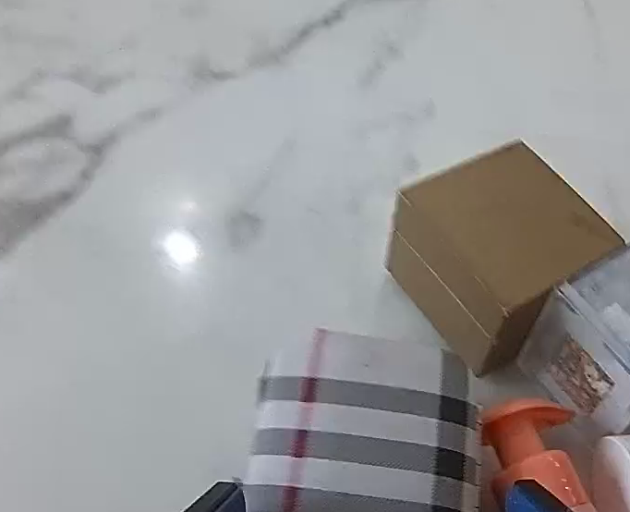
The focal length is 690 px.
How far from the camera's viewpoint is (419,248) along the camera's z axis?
0.234m

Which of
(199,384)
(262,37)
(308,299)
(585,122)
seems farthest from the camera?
(262,37)

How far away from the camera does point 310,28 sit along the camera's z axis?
1.232 ft

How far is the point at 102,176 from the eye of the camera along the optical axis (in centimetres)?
30.1

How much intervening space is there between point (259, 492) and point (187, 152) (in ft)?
0.604

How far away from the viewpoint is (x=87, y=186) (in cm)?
29.8

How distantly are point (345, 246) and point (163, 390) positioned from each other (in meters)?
0.092

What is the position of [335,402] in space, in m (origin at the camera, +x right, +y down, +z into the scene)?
(0.005, 0.039, 0.183)

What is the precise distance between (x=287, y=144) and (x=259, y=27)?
10.2cm

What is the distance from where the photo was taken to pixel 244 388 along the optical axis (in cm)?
23.7

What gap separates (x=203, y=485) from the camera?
0.214 m

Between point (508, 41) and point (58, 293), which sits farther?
point (508, 41)

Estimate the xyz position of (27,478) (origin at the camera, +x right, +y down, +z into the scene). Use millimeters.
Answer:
(-100, 73, 214)

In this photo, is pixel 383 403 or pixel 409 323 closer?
pixel 383 403

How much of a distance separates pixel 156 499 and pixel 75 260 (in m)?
0.108

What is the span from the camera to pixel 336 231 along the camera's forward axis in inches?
11.08

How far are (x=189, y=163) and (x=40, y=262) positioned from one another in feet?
0.261

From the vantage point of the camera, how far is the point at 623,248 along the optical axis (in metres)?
0.220

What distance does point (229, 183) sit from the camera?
0.977ft

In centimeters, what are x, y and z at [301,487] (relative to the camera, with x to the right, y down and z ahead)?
(-0.4, 5.7, 16.6)

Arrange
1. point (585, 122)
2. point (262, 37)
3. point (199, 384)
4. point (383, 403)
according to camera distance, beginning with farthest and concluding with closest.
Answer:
1. point (262, 37)
2. point (585, 122)
3. point (199, 384)
4. point (383, 403)

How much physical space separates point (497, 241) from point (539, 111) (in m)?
0.145
